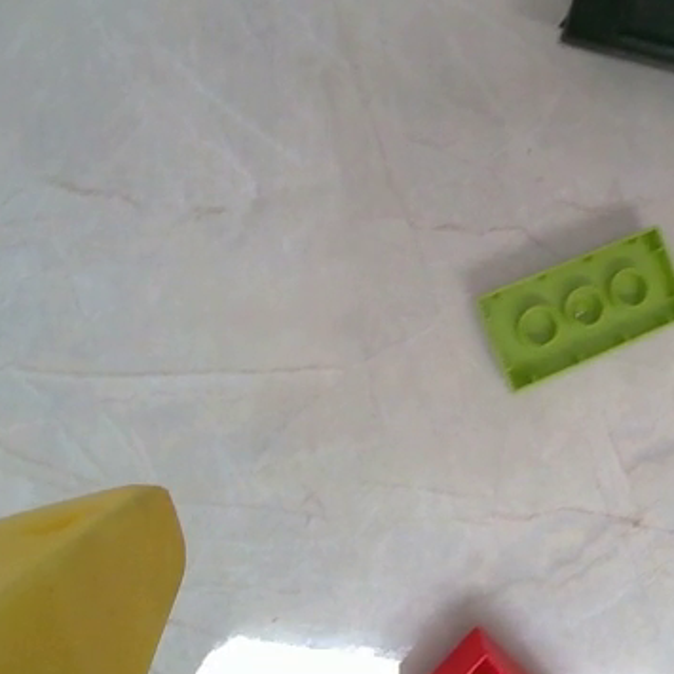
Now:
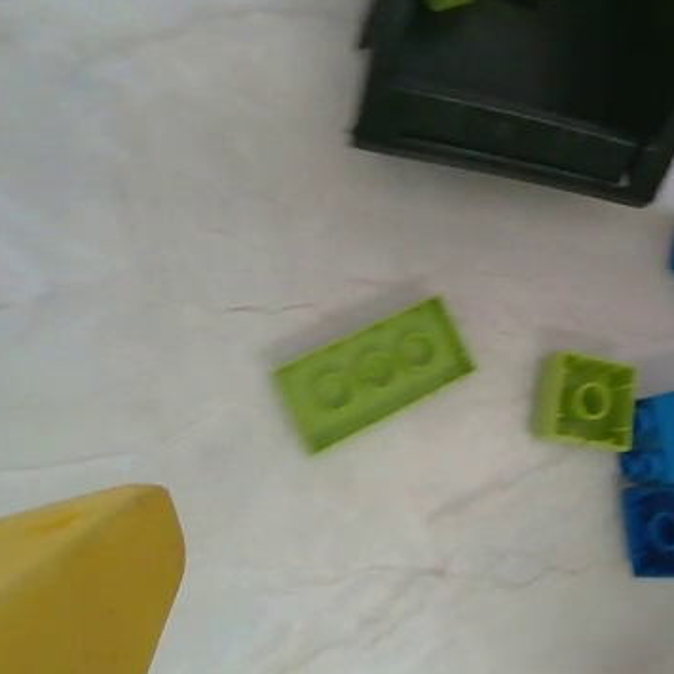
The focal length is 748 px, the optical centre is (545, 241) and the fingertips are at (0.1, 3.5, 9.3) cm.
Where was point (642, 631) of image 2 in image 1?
out of view
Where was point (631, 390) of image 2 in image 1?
out of view
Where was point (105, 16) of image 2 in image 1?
out of view
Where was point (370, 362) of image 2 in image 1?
[578, 296]
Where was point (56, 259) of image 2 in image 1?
[269, 164]
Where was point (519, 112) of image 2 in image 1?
out of view
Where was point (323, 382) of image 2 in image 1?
[529, 314]
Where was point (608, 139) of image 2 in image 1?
out of view
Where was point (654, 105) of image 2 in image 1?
out of view
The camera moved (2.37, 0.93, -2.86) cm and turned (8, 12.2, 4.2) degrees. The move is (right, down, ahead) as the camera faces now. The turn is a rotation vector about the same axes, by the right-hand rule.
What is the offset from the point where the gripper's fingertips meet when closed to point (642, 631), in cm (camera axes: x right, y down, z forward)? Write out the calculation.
In image 1: out of view, so can't triangulate
Depth by eye: about 27.9 cm
Right of the camera: about 3.7 cm
Down from the camera: about 14.7 cm
Offset = (right, down, depth) - fingertips = (3.7, 14.7, 27.9) - (0.1, 3.5, 9.3) = (3.6, 11.2, 18.6) cm
Would the fingertips close on that exact spot? no
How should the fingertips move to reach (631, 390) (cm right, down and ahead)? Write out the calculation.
In image 1: out of view, so can't triangulate
Depth by eye: about 28.0 cm
Right of the camera = (x - centre x) * depth / focal length = (631 - 545) * 28.0 / 748 = 3.2 cm
Down from the camera = (y - centre y) * depth / focal length = (390 - 241) * 28.0 / 748 = 5.6 cm
Offset = (right, down, depth) - fingertips = (3.2, 5.6, 28.0) - (0.1, 3.5, 9.3) = (3.1, 2.1, 18.7) cm
Would the fingertips close on that exact spot? no
